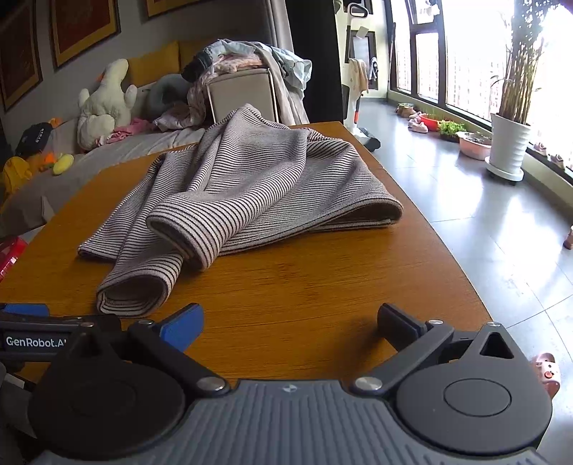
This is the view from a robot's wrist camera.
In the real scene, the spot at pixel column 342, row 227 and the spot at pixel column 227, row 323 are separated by 13 centimetres, point to point.
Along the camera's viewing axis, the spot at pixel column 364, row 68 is 151 centimetres out.
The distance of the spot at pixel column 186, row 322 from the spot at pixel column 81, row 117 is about 198 centimetres.
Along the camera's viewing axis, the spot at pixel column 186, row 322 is 11 centimetres out.
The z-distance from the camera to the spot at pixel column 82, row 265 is 23 centimetres.
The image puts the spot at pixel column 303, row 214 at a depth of 24 centimetres.
